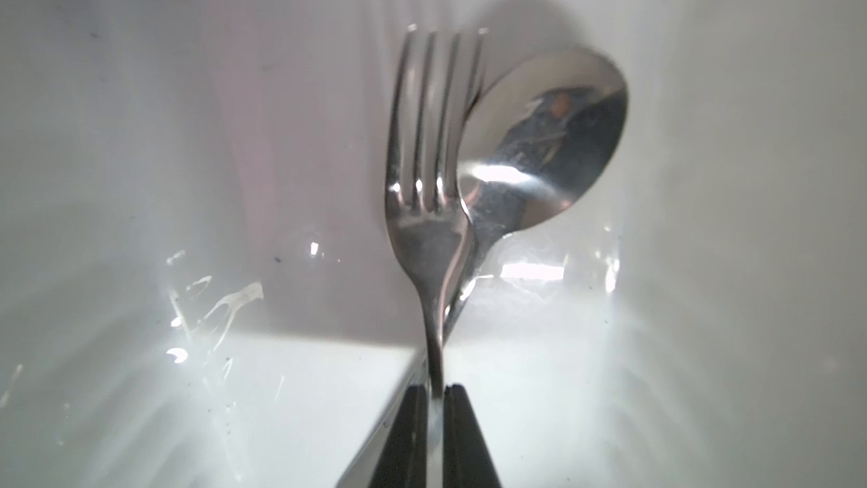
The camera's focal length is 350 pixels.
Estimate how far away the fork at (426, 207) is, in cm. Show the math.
True size: about 9.4 cm
Opposite edges: (421, 62), (434, 397)
Size in pixels = sqrt((434 - 421)^2 + (397 - 62)^2) = 335 px
Depth = focal length * true size / size in pixels = 350 * 9.4 / 335 = 9.8 cm
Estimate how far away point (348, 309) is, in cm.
10.5
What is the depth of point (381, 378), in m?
0.12
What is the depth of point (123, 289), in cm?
9.0
